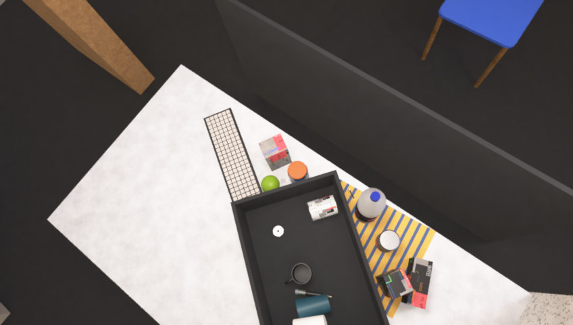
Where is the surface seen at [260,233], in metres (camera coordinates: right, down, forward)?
(-0.103, 0.279, 1.446)

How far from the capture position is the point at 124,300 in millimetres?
2209

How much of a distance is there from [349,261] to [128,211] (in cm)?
92.9

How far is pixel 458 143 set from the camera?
1385mm

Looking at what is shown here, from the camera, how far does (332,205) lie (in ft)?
4.51

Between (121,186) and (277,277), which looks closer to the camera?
(277,277)

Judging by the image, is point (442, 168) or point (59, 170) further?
point (59, 170)

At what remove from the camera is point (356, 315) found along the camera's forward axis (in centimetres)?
132.2

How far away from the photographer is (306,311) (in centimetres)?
126.8

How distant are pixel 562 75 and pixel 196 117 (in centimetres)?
228.3

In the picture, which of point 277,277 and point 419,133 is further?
point 419,133

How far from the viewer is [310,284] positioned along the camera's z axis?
1.37 meters

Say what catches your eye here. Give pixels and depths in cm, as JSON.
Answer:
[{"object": "bottle", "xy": [369, 205], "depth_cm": 116.9}, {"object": "keyboard", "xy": [232, 155], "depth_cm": 154.5}, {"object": "can", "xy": [387, 241], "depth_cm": 128.2}]

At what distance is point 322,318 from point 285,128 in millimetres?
1424

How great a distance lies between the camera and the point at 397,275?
45.50 inches

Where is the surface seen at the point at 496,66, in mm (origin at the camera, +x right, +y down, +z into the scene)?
(1370, -622, 2383)

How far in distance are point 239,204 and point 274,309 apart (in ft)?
1.34

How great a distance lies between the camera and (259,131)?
62.11 inches
